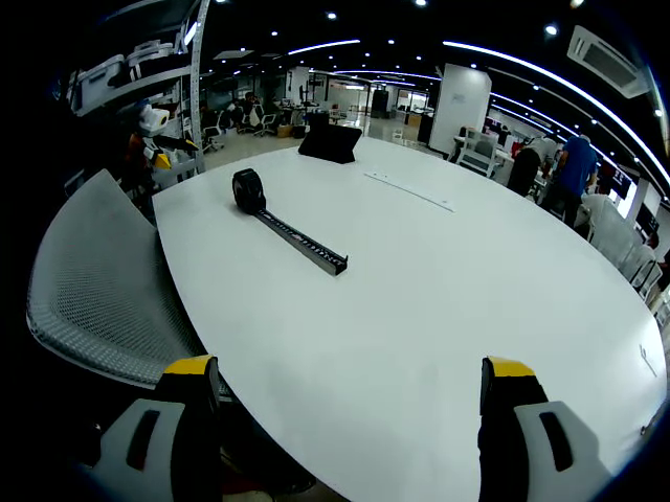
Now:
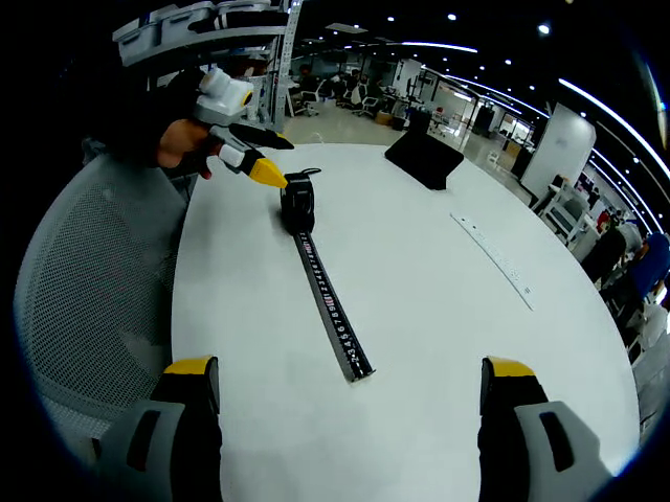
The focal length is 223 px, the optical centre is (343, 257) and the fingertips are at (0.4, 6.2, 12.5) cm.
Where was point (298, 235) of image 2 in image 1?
[257, 213]
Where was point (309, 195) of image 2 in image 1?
[258, 180]
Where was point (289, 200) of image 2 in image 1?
[244, 188]
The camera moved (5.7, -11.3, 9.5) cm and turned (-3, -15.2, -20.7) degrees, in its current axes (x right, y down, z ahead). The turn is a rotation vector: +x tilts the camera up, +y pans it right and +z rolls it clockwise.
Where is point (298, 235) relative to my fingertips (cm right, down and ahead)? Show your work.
Same point in image 1: (257, 213)
Lens distortion: too large to triangulate
Depth by eye ~ 33.9 cm
Right of the camera = (x - centre x) * depth / focal length = (298 - 343) * 33.9 / 223 = -6.8 cm
Down from the camera = (y - centre y) * depth / focal length = (235 - 257) * 33.9 / 223 = -3.3 cm
Offset = (right, down, depth) - fingertips = (-6.8, -3.3, 33.9) - (0.4, 6.2, 12.5) = (-7.2, -9.5, 21.4) cm
Between the fingers? no
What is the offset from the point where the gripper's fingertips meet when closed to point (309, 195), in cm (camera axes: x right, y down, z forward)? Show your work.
Same point in image 1: (258, 180)
Lens distortion: too large to triangulate
Depth by eye ~ 32.4 cm
Right of the camera ~ -5.1 cm
Down from the camera ~ -9.4 cm
Offset = (right, down, depth) - fingertips = (-5.1, -9.4, 32.4) - (0.4, 6.2, 12.5) = (-5.5, -15.6, 19.9) cm
Between the fingers? no
